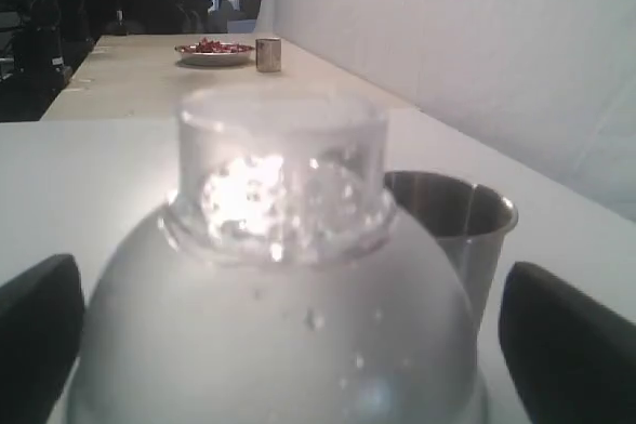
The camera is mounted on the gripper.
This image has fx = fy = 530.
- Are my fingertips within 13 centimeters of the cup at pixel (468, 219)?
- No
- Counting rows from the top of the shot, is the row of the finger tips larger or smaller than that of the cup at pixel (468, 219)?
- Larger
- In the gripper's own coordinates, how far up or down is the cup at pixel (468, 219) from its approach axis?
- Down by 6.0 centimeters
